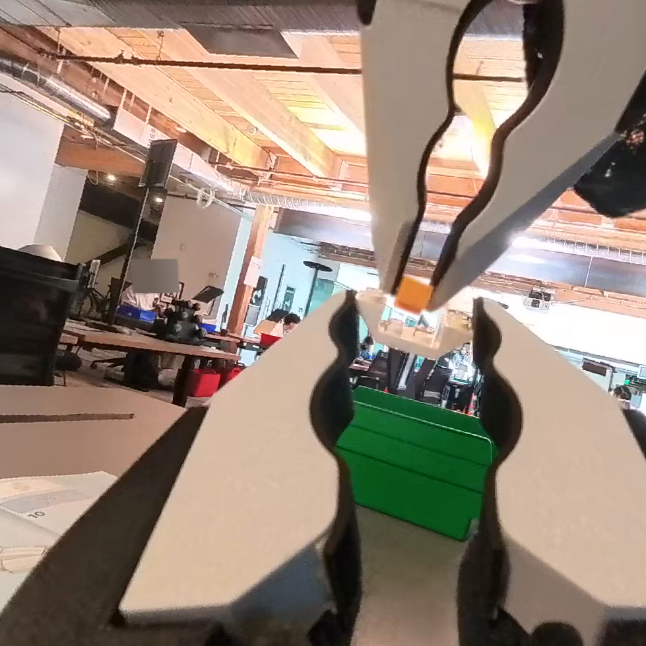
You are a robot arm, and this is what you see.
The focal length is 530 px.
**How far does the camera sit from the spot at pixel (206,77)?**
542 cm.

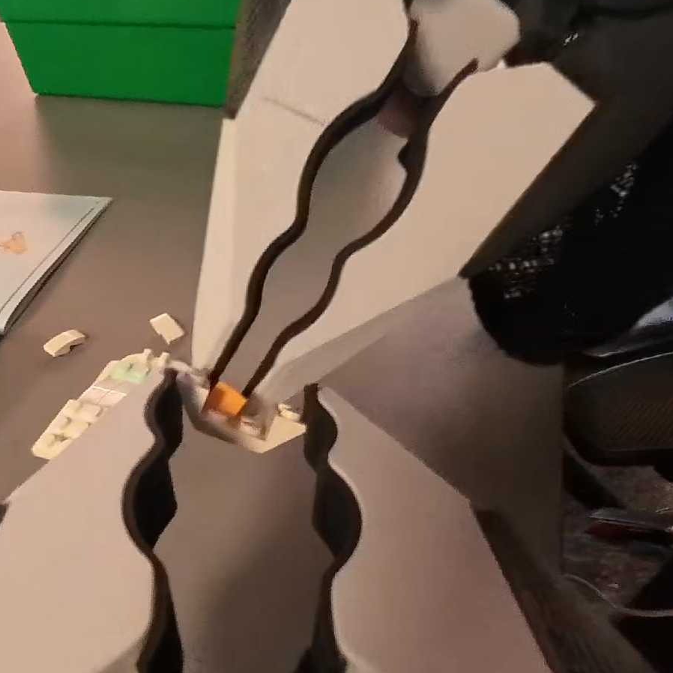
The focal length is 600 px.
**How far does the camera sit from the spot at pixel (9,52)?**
57 cm.

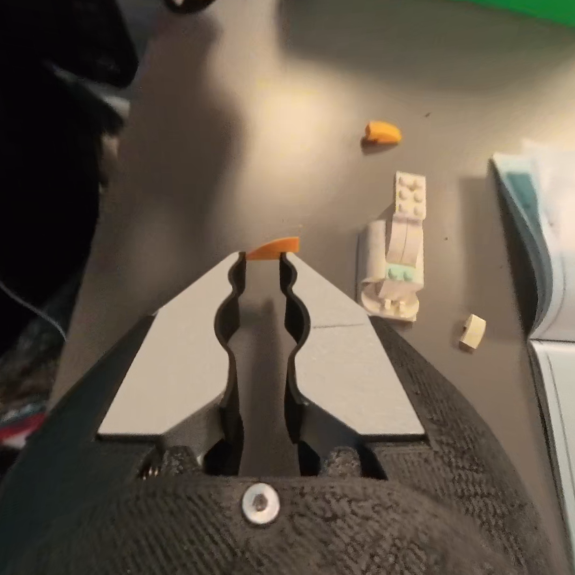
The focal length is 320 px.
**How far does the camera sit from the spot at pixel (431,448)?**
6 cm.

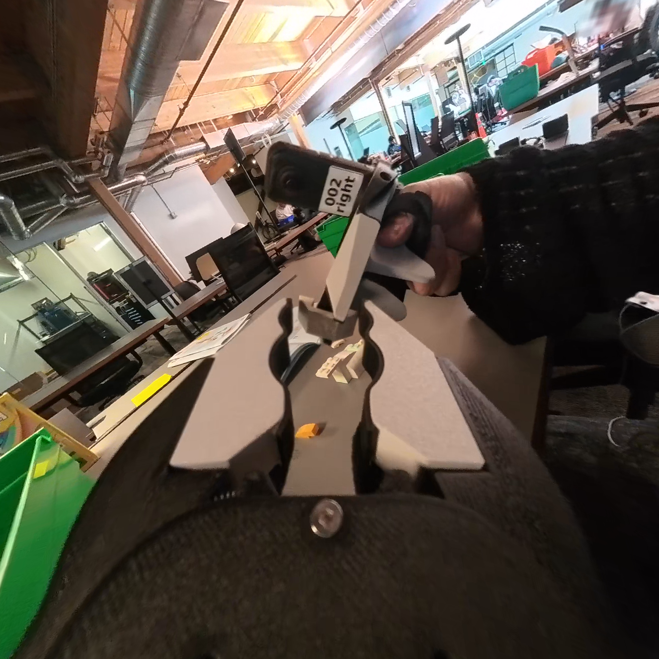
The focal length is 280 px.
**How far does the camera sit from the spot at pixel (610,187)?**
18 cm.

